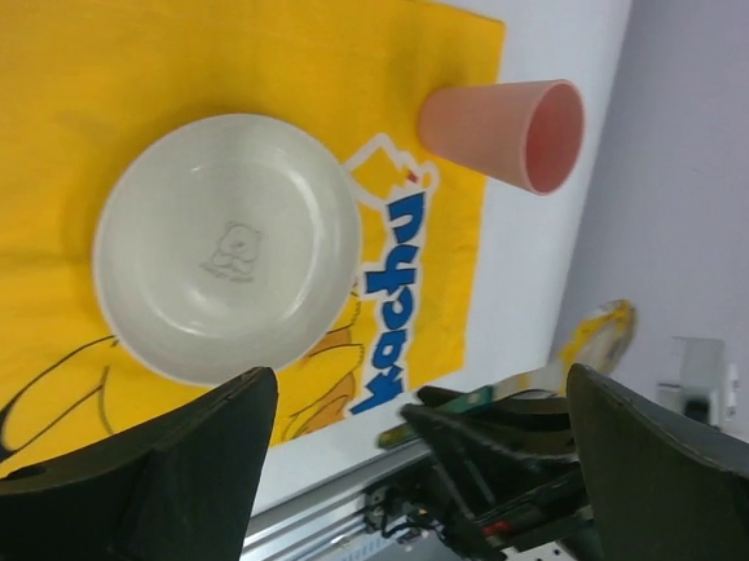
- From the wrist camera's view, if the gripper slides right, is it moving away from or toward the cup?
= toward
- Which half of the picture (left or right) would you mask so that the part of the yellow cloth at (97, 76) stays visible?
= right
- If a tag for the gripper must sit beside it facing away from the cup, should it go on the gripper's right or left side?
= left
- For the cream round glazed plate at (227, 242) to come late in a sideways sweep across the picture, which side should the sweep start on, right or left?
= right
